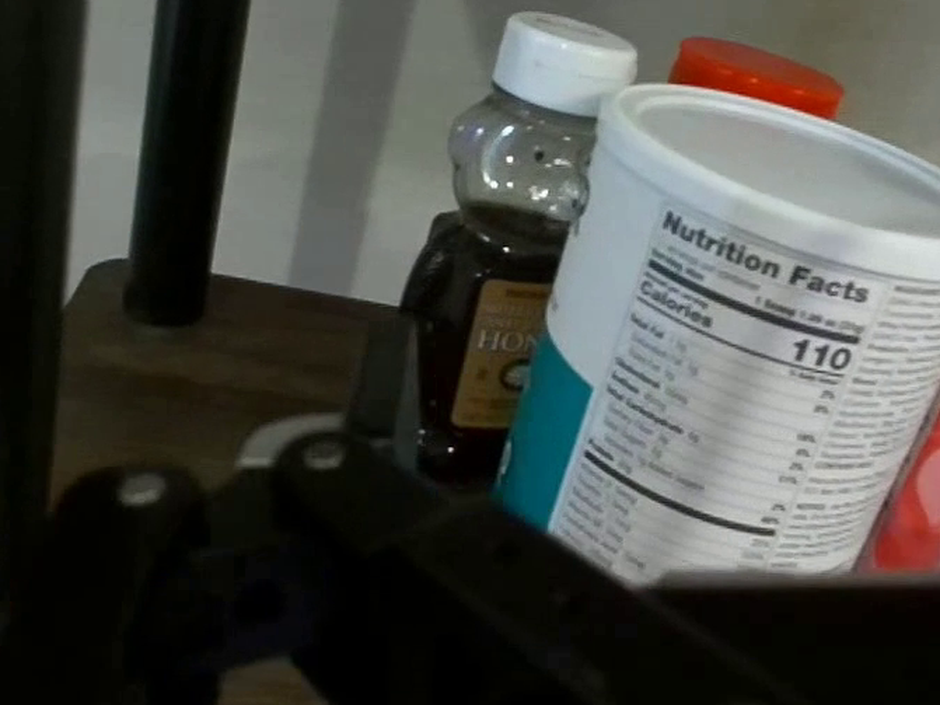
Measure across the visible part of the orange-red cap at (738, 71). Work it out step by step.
True size ≈ 5.2 cm
Endpoints: (677, 57), (842, 95)
Size in the image = √((842 − 677)² + (95 − 57)²) = 169 px
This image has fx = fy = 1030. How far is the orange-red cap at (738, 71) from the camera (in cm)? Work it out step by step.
Distance = focal length × true size ÷ size in the image = 1030 × 5.2 ÷ 169 = 31.7 cm
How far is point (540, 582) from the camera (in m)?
0.09
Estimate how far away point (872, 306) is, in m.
0.21
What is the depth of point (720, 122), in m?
0.28
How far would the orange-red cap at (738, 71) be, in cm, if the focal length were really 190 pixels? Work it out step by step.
Distance = focal length × true size ÷ size in the image = 190 × 5.2 ÷ 169 = 5.8 cm
